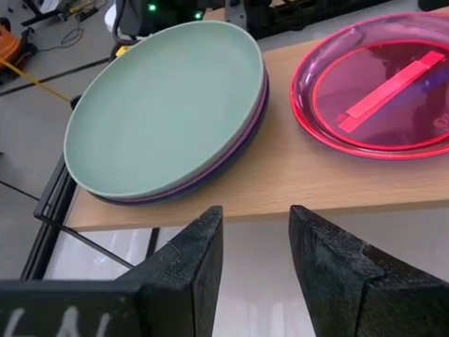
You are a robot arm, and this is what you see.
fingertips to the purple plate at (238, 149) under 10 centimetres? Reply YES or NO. NO
